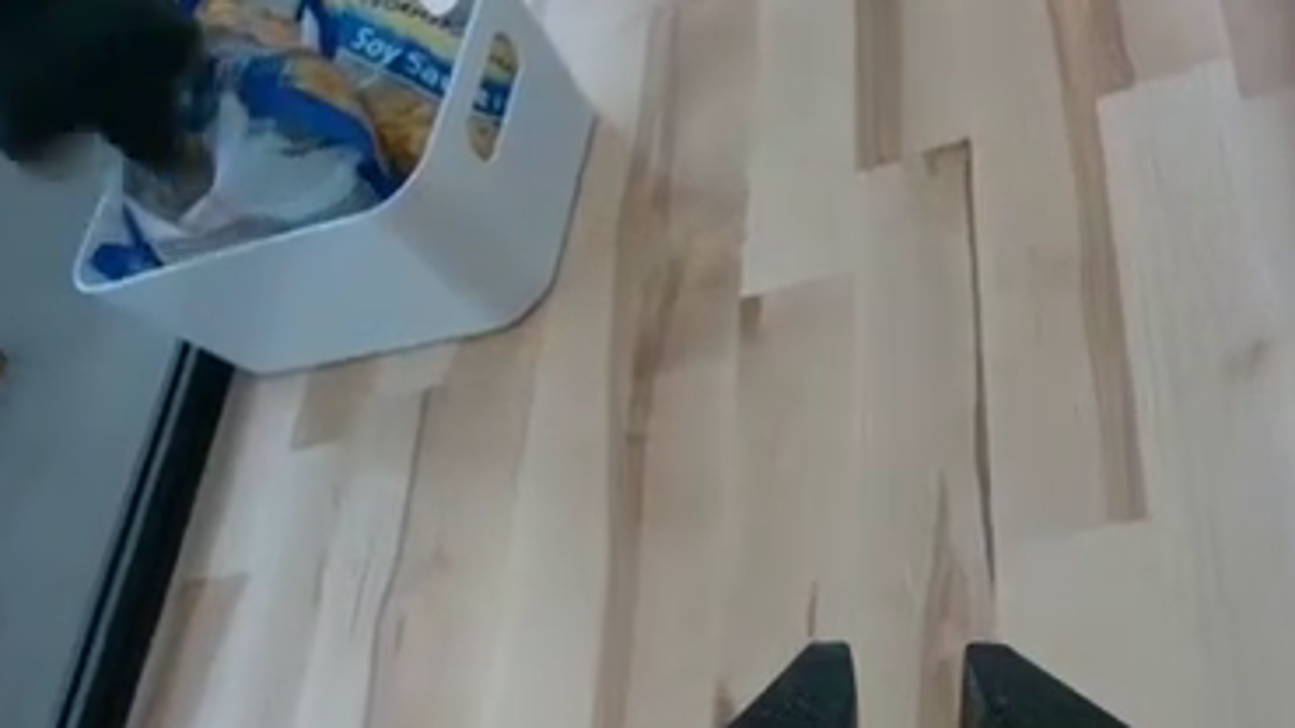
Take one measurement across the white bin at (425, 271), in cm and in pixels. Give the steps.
Actual span ≈ 19.6 cm
Opposite edges: (187, 337), (573, 77)
Span in the image = √((573 − 187)² + (337 − 77)²) = 465 px
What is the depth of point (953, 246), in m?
0.376
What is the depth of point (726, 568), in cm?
36.0
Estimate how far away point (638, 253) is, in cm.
44.2
